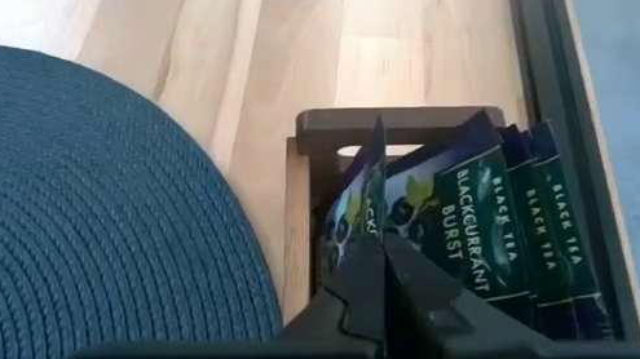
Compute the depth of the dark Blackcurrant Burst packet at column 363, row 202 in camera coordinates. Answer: Roughly 12.1 centimeters.
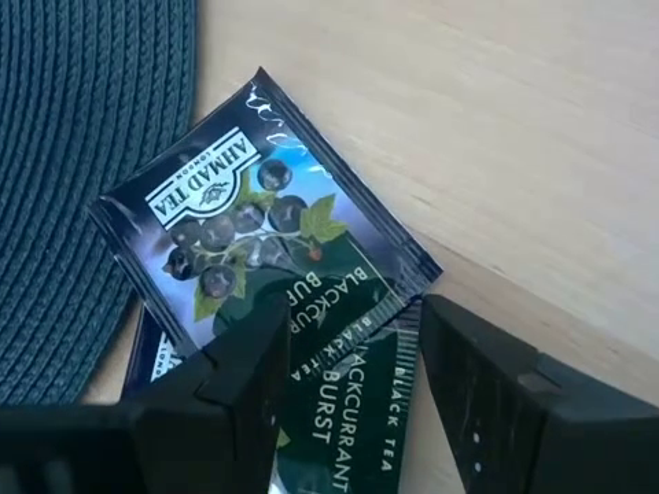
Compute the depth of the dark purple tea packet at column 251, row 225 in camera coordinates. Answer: Roughly 11.7 centimeters.
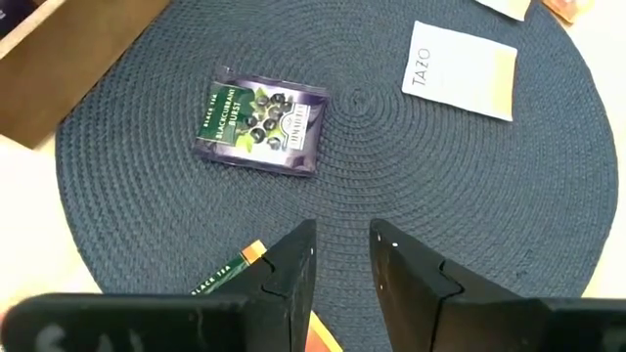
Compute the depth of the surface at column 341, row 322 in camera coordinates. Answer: Roughly 17.7 centimeters.
